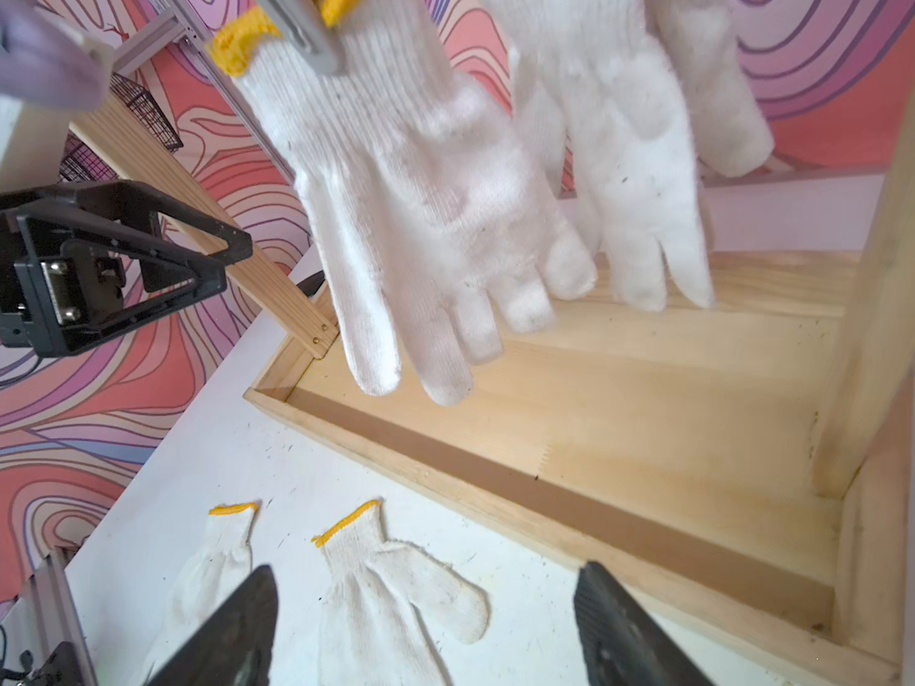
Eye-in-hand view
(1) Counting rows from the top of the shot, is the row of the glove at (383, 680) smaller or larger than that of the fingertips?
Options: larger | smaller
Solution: larger
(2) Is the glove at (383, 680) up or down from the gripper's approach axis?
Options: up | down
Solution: down
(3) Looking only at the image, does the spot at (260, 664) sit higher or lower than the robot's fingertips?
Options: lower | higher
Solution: lower
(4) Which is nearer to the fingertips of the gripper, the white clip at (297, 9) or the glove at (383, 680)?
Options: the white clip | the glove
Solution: the white clip
